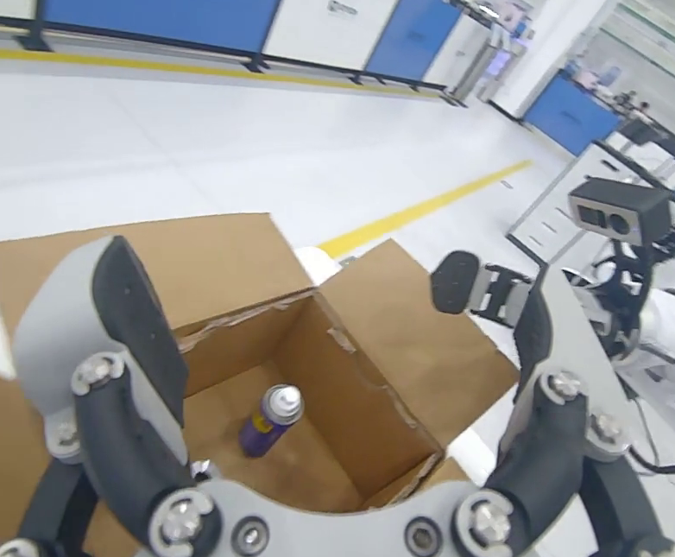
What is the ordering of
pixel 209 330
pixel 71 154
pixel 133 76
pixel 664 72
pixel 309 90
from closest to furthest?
pixel 209 330 < pixel 71 154 < pixel 133 76 < pixel 309 90 < pixel 664 72

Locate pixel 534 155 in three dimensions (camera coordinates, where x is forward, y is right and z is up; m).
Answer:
(5.216, 2.565, 1.603)

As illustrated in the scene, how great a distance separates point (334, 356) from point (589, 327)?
0.404 meters

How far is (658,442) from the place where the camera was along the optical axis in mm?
2119

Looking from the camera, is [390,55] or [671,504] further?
[390,55]

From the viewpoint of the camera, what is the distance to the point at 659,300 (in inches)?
14.79

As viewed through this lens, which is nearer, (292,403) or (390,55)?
(292,403)

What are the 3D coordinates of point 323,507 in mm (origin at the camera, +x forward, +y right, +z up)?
(498, -17, -268)

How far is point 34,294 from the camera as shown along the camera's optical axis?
1.063ft

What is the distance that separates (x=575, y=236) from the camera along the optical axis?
2695mm

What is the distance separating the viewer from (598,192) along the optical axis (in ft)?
1.007

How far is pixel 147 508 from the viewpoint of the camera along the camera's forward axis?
65mm

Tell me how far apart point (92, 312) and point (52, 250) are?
332 millimetres

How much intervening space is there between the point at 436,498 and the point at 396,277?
0.444 metres

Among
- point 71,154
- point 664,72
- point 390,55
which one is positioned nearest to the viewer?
point 71,154

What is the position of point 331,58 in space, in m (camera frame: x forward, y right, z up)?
(3.477, -0.048, 1.938)

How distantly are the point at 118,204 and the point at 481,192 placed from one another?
2900 mm

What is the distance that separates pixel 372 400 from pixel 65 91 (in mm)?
2073

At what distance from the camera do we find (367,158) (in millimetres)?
2885

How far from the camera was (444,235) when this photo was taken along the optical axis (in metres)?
2.592

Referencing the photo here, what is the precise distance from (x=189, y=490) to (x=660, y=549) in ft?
0.252

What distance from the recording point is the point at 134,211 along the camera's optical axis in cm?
151.2

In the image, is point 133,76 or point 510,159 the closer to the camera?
point 133,76
